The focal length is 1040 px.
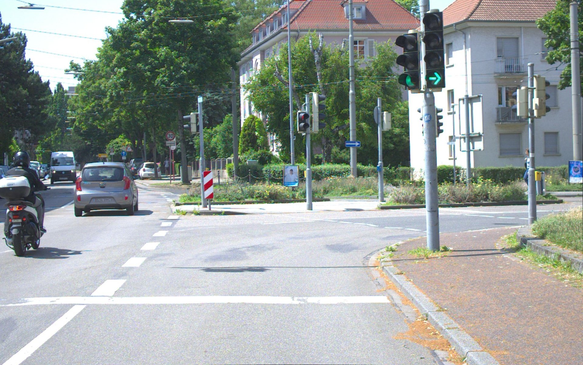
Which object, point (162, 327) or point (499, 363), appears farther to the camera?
point (162, 327)

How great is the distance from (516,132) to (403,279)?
5284cm

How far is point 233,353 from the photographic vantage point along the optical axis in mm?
8024

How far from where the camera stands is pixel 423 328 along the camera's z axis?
9.25 metres

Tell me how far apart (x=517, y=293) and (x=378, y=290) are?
6.00 feet

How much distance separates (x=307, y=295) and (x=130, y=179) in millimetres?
17286

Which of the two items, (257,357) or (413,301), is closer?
(257,357)

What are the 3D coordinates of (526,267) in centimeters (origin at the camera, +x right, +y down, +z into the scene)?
(291, 107, 1276)

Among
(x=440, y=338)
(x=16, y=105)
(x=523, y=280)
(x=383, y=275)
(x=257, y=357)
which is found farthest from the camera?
(x=16, y=105)

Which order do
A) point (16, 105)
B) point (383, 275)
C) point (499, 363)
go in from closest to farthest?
point (499, 363) < point (383, 275) < point (16, 105)

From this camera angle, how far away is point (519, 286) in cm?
1115

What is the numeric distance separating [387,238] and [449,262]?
5430 millimetres

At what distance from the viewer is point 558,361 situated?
720 cm

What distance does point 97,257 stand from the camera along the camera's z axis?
1570 cm

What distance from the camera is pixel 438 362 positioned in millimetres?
7762

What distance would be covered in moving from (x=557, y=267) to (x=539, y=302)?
2.59 meters

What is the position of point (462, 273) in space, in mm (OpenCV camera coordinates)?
(2076, 1122, 12472)

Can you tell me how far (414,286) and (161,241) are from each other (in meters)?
7.80

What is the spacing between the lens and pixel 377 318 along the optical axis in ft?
31.6

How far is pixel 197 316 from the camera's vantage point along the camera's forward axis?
32.5 feet

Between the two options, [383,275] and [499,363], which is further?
[383,275]

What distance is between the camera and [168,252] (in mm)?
16486

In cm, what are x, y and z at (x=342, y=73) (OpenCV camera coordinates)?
(303, -599, 5963)
